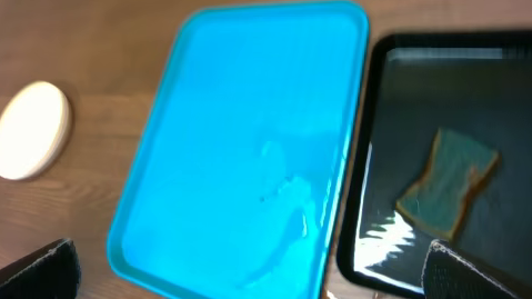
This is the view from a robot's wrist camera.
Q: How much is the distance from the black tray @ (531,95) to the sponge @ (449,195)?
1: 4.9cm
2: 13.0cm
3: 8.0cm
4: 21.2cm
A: 2
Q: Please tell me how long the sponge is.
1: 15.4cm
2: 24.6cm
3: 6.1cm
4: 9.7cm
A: 4
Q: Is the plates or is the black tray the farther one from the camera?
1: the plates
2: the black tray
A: 1
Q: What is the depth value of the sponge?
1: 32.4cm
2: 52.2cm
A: 1
